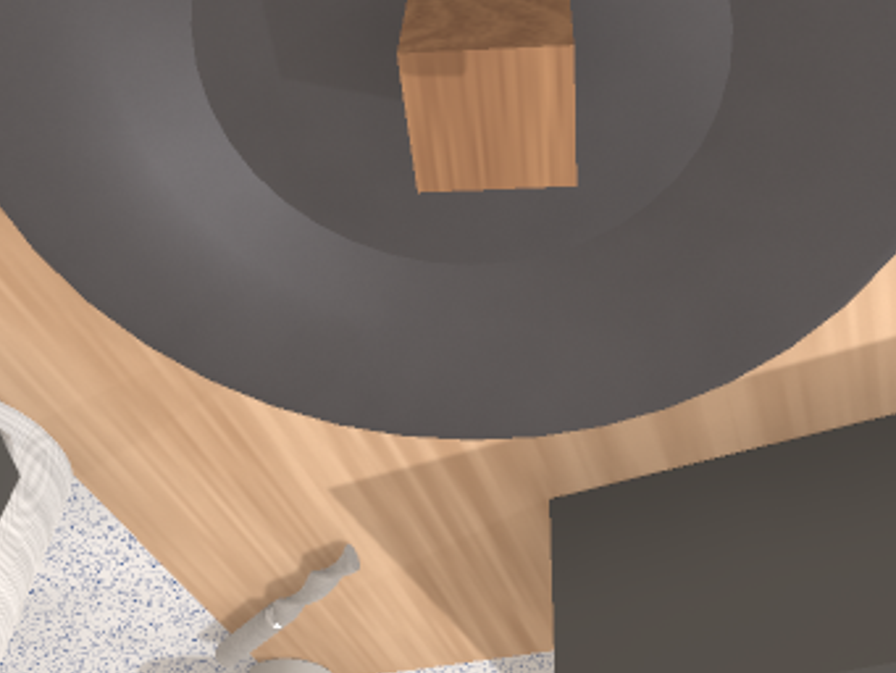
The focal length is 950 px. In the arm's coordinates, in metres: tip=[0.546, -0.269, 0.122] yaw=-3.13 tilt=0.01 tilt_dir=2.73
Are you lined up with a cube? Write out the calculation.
Cube: at (490, 80)
Spot straight below the gripper: (500, 130)
Error right in the picture ≈ -0.001 m
Error up in the picture ≈ 0.009 m
Picture right, in the arm's axes = (cos(yaw), sin(yaw)) = (cos(-3.13), sin(-3.13)) = (-1.000, -0.012)
Picture up, in the arm's axes = (-sin(yaw), cos(yaw)) = (0.012, -1.000)
Move = error right × picture right + error up × picture up = -0.001 × (-1.000, -0.012) + 0.009 × (0.012, -1.000) = (0.001, -0.009) m
New position = tip + move = (0.546, -0.269) + (0.001, -0.009) = (0.547, -0.278) m
Length of the move = √(0.001² + (-0.009)²) = 0.009 m
Lined up (within 0.02 m)? 0.009 < 0.02, so yes
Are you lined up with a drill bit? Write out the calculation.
Drill bit: at (285, 611)
Spot straight below the gripper: (500, 130)
Error right in the picture ≈ -0.063 m
Error up in the picture ≈ -0.202 m
Picture right, in the arm's axes = (cos(yaw), sin(yaw)) = (cos(-3.13), sin(-3.13)) = (-1.000, -0.012)
Picture up, in the arm's axes = (-sin(yaw), cos(yaw)) = (0.012, -1.000)
Move = error right × picture right + error up × picture up = -0.063 × (-1.000, -0.012) + (-0.202) × (0.012, -1.000) = (0.061, 0.203) m
New position = tip + move = (0.546, -0.269) + (0.061, 0.203) = (0.607, -0.066) m
Length of the move = √(0.061² + 0.203²) = 0.212 m
Lined up (within 0.02 m)? 0.212 ≥ 0.02, so no
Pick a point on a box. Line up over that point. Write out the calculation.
Box: at (886, 632)
Spot straight below the gripper: (500, 130)
Error right in the picture ≈ 0.088 m
Error up in the picture ≈ -0.113 m
Picture right, in the arm's axes = (cos(yaw), sin(yaw)) = (cos(-3.13), sin(-3.13)) = (-1.000, -0.012)
Picture up, in the arm's axes = (-sin(yaw), cos(yaw)) = (0.012, -1.000)
Move = error right × picture right + error up × picture up = 0.088 × (-1.000, -0.012) + (-0.113) × (0.012, -1.000) = (-0.089, 0.112) m
New position = tip + move = (0.546, -0.269) + (-0.089, 0.112) = (0.457, -0.157) m
Length of the move = √((-0.089)² + 0.112²) = 0.143 m
Lined up before moving (within 0.02 m)? 0.143 ≥ 0.02, so no
